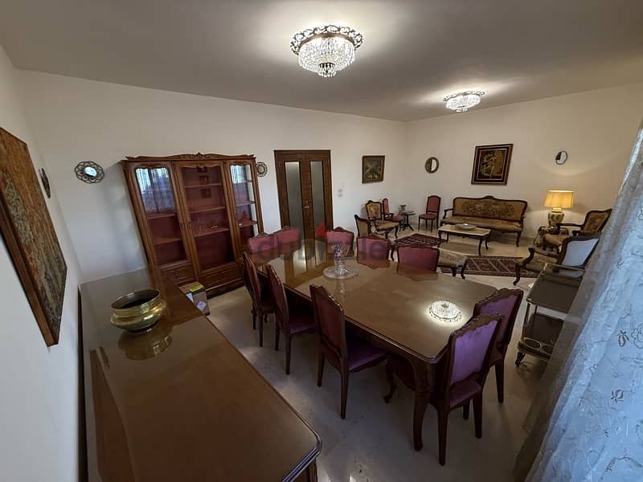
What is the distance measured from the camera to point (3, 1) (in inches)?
54.6

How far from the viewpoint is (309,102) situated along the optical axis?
4.01 meters

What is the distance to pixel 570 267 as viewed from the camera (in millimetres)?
2445

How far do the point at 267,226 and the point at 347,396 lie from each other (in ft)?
9.96

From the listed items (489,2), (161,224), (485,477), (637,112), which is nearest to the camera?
(485,477)

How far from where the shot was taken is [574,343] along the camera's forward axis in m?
1.05

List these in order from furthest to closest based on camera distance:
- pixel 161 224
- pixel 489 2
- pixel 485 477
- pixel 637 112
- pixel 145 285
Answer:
pixel 637 112 → pixel 161 224 → pixel 145 285 → pixel 489 2 → pixel 485 477

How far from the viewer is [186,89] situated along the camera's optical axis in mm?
3041

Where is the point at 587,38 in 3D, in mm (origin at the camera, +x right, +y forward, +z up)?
(2377, 2213, 1809)

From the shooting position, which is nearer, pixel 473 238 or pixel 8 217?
pixel 8 217

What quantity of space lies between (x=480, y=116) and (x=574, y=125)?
157 cm

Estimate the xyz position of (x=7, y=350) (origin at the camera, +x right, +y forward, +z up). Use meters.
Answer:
(-0.74, 0.59, -0.26)

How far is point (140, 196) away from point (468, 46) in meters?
3.63

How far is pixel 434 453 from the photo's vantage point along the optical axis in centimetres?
151

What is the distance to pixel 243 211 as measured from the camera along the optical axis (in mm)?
3807

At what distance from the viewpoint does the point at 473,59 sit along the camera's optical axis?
2.58m

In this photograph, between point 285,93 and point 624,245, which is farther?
point 285,93

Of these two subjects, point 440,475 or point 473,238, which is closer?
point 440,475

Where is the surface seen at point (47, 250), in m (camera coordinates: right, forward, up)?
(-1.30, 1.17, -0.04)

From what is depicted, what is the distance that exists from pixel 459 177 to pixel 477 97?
257cm

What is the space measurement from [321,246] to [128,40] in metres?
2.52

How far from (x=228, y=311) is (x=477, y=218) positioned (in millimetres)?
5489

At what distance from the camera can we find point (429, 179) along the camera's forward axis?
6508 millimetres
